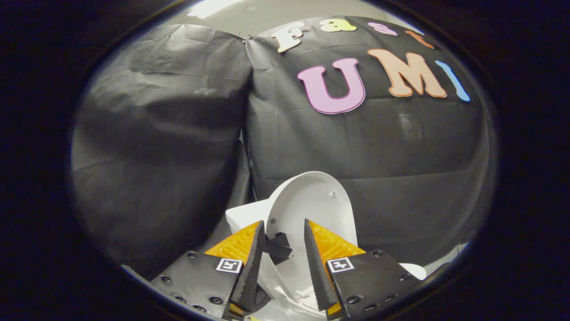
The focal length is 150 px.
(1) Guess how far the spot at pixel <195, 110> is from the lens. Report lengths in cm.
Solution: 45.1 centimeters
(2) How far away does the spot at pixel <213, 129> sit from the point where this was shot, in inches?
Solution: 21.3 inches
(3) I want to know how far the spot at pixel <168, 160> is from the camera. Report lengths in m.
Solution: 0.372 meters
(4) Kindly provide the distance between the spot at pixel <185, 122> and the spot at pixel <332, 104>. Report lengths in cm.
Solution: 60.8 centimeters
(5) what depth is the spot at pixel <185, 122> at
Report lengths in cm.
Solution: 42.1 centimeters
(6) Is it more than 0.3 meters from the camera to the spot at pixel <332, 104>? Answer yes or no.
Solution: Yes
